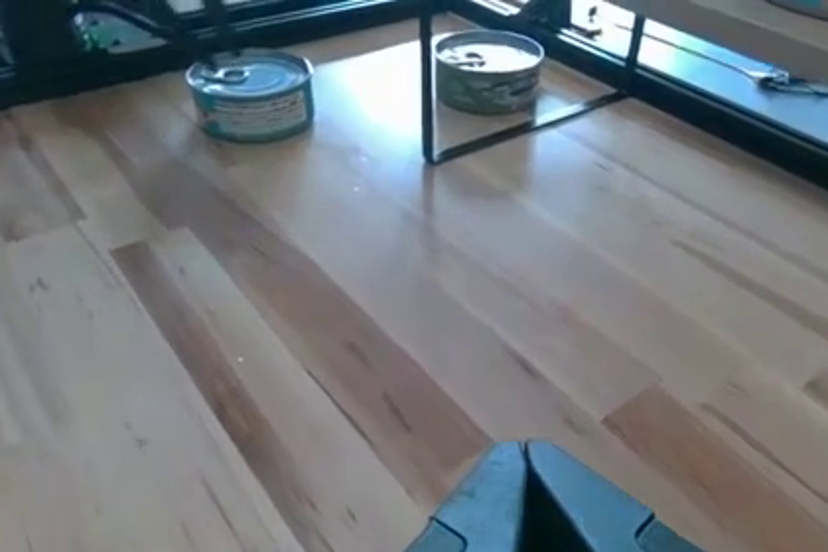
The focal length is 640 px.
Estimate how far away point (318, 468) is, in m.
0.259
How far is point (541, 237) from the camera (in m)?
0.381
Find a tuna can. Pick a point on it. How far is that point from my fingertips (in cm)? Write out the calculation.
Where the fingertips would meet: pixel (531, 465), depth ≈ 10.9 cm
Tuna can: pixel (253, 91), depth ≈ 43.2 cm
Forward = object depth - fingertip depth = 43.2 - 10.9 = 32.3 cm
Right of the fingertips ≈ -15.7 cm
Down from the fingertips ≈ -19.8 cm
Distance = sqrt(forward^2 + right^2 + down^2) = sqrt(32.3^2 + (-15.7)^2 + (-19.8)^2) = 41.0 cm
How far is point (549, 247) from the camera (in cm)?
37.4
